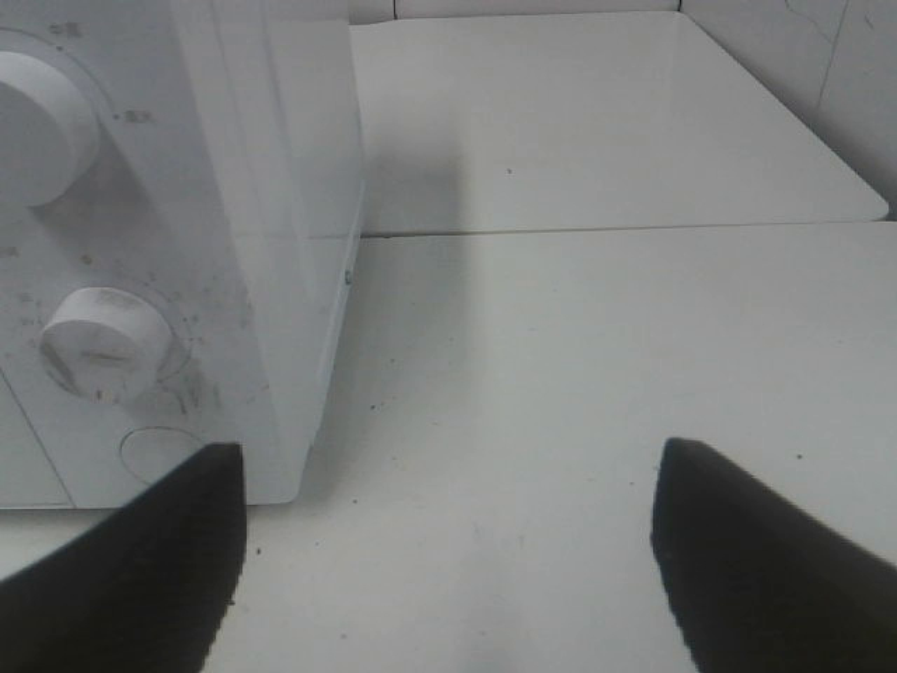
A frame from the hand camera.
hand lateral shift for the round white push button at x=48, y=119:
10.1 centimetres left
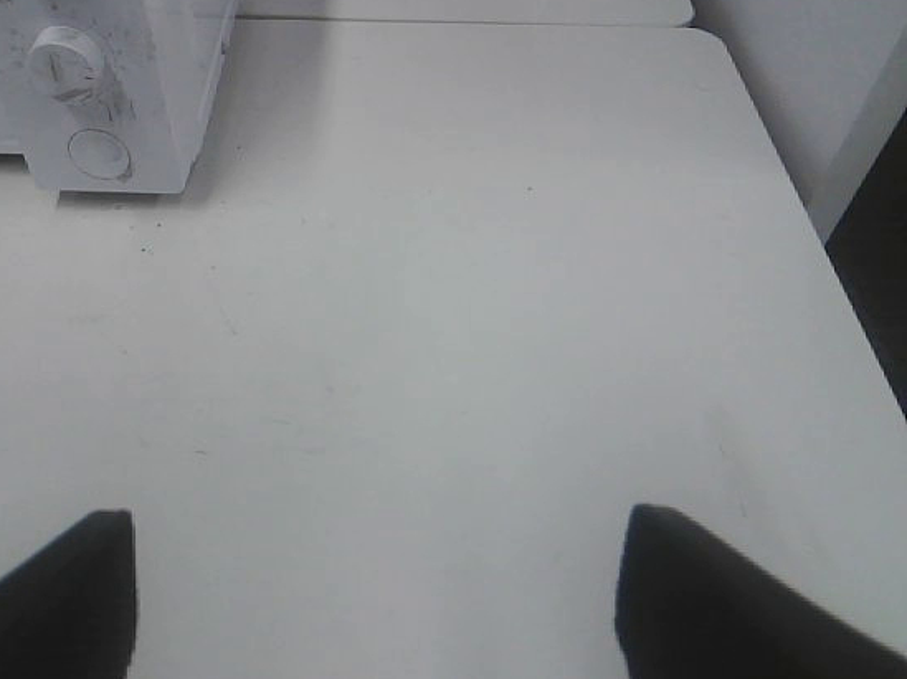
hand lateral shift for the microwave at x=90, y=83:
14.6 centimetres left
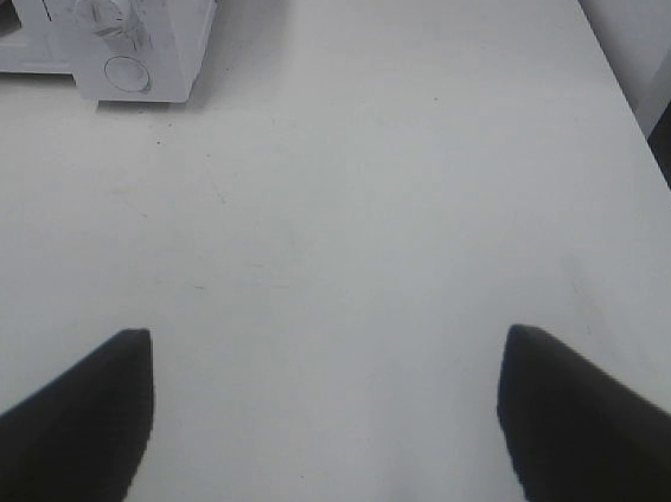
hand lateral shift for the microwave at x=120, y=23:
14.6 centimetres left
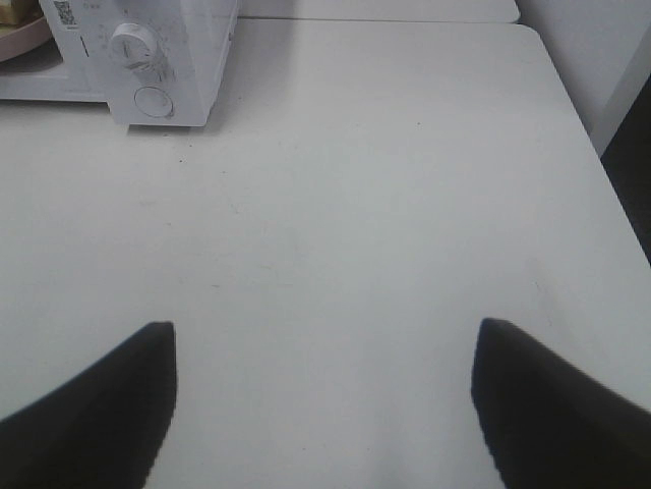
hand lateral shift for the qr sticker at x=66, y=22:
21.3 centimetres left
